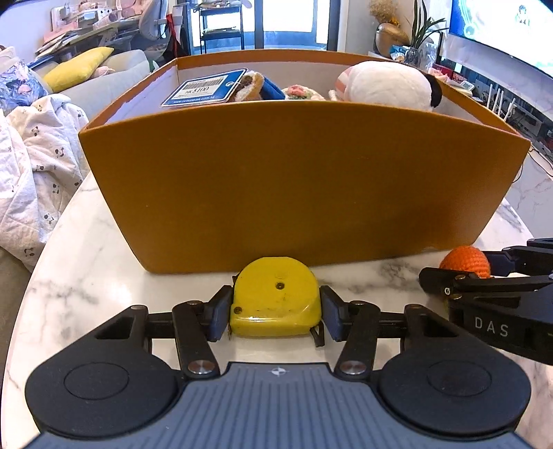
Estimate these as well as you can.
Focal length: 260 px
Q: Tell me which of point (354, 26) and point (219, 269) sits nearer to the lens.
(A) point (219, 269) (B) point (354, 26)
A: (A) point (219, 269)
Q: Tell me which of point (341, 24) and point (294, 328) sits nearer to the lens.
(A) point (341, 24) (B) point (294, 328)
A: (B) point (294, 328)
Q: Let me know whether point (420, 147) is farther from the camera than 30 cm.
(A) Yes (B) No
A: (B) No
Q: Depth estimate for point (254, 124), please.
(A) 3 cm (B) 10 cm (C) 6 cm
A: (B) 10 cm
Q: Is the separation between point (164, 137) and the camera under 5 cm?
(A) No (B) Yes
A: (A) No
